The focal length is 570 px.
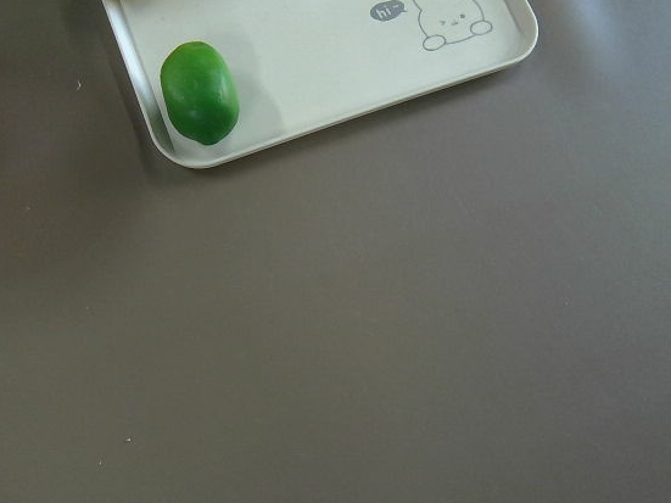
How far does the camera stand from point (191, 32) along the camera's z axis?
418 millimetres

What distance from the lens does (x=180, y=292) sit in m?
0.382

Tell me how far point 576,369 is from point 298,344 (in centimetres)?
19.4

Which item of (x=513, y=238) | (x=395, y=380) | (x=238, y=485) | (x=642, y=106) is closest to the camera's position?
(x=238, y=485)

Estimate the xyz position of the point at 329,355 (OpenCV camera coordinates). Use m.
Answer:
(-0.004, 0.070, 0.383)

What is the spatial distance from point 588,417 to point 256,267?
251 mm

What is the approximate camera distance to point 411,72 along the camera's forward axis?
42.9 centimetres

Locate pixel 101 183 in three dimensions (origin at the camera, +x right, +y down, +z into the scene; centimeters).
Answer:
(-16.3, -4.8, 39.3)

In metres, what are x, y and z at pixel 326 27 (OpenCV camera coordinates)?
(-0.006, -0.167, 0.429)

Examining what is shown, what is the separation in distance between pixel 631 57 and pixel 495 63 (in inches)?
4.50

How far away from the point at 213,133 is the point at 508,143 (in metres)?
0.217

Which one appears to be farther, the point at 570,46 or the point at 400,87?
the point at 570,46

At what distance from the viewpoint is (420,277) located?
40.1 centimetres

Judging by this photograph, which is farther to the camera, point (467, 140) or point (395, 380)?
point (467, 140)

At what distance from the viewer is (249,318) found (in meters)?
0.383

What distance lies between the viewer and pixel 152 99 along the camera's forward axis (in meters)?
0.403

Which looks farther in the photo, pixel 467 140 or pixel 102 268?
pixel 467 140

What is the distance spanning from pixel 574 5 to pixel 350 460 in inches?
15.39

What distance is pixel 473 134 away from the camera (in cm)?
42.9

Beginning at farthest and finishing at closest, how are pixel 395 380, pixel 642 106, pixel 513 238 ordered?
1. pixel 642 106
2. pixel 513 238
3. pixel 395 380

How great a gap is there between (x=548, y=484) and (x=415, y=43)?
32.8 centimetres

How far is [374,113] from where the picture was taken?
1.391 feet

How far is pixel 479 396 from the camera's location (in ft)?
1.265
